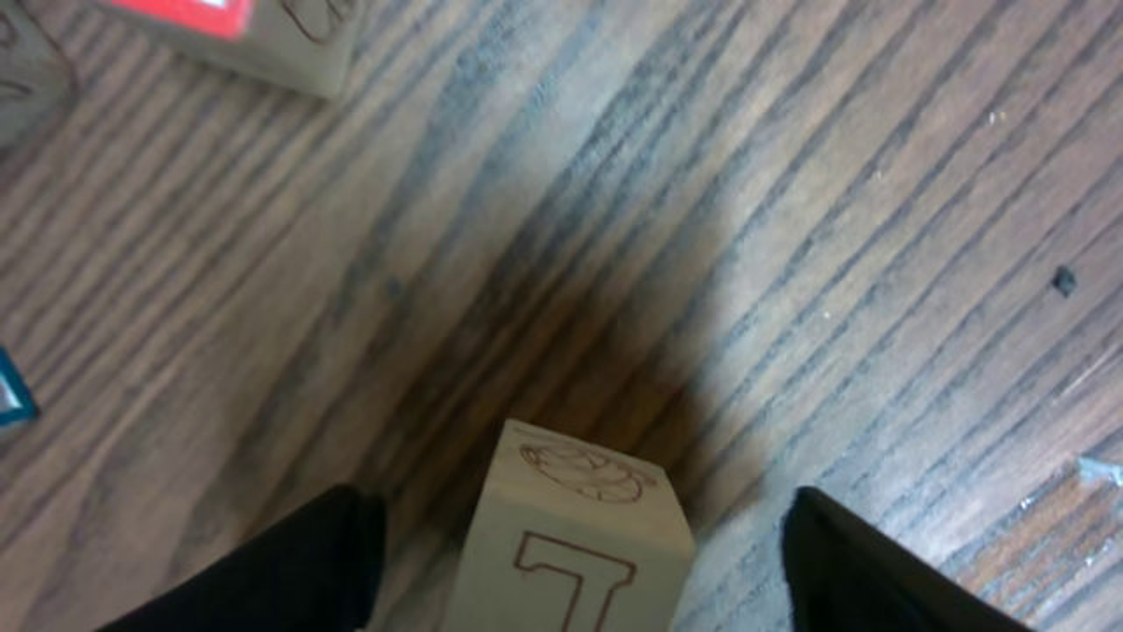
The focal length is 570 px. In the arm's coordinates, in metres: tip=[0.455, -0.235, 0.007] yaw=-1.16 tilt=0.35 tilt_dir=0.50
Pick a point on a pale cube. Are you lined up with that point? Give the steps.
Pale cube: pixel (571, 511)
Where the gripper would land: (557, 518)
Offset right in the picture: about 0.003 m
Offset up in the picture: about 0.009 m
Picture right, in the arm's axes = (cos(yaw), sin(yaw)) = (cos(-1.16), sin(-1.16)) = (0.399, -0.917)
Picture up, in the arm's axes = (-sin(yaw), cos(yaw)) = (0.917, 0.399)
Move = offset right * picture right + offset up * picture up = 0.003 * (0.399, -0.917) + 0.009 * (0.917, 0.399) = (0.009, 0.001) m
New position = tip + move = (0.455, -0.235) + (0.009, 0.001) = (0.464, -0.234) m
Distance to move = sqrt(0.009^2 + 0.001^2) = 0.009 m
Lined up (within 0.02 m)? 0.009 < 0.02, so yes
